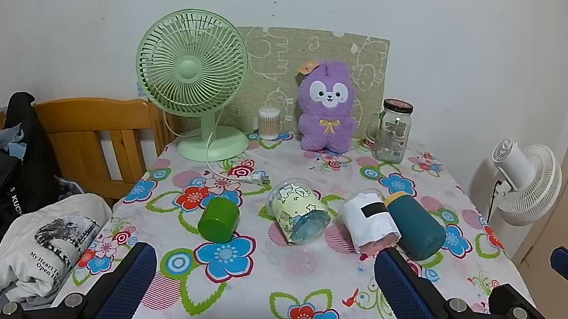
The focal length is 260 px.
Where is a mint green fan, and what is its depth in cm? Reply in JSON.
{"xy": [193, 59], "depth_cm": 43.0}
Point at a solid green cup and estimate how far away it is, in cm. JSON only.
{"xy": [219, 219], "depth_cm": 34.8}
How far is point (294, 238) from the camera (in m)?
0.352
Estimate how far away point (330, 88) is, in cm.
58.3
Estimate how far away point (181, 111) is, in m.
0.509
